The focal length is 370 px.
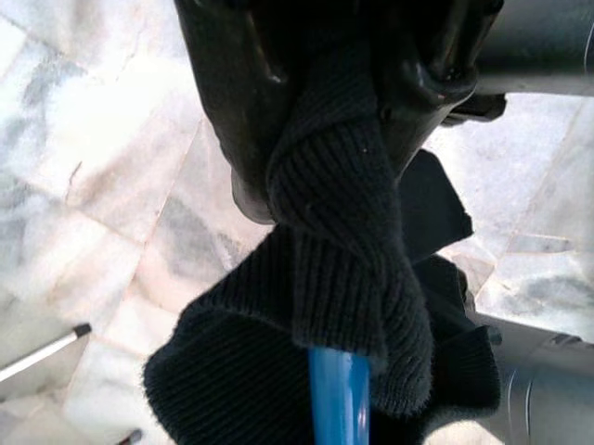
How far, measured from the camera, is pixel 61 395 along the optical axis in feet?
2.961

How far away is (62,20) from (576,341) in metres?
0.926

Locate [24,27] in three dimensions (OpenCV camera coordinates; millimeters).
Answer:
(-526, -393, 718)

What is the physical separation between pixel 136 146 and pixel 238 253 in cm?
30.5

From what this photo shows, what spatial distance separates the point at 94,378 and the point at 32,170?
0.503 m

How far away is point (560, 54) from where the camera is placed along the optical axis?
0.225 meters

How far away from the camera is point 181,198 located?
78.7 cm

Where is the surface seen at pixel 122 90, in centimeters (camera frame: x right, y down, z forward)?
(-34.7, -28.0, 74.1)

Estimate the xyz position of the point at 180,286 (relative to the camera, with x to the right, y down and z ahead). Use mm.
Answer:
(-259, 127, 830)

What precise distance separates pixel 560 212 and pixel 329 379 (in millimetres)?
878

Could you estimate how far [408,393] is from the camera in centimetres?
7.3

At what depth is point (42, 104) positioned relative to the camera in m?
0.750

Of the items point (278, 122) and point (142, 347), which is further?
point (142, 347)

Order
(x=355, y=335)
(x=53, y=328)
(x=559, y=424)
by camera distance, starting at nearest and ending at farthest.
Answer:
(x=355, y=335) → (x=559, y=424) → (x=53, y=328)

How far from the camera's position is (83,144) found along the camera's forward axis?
76.7 centimetres

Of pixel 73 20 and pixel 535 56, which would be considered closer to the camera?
pixel 535 56

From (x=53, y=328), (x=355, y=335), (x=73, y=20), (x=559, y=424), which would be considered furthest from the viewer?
(x=53, y=328)

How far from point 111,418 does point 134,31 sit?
2.917 ft

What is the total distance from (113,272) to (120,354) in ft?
0.676

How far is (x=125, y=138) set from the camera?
76.2 cm

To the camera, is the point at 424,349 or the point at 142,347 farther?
the point at 142,347

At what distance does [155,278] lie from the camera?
0.828 meters

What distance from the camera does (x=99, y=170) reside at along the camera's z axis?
778mm
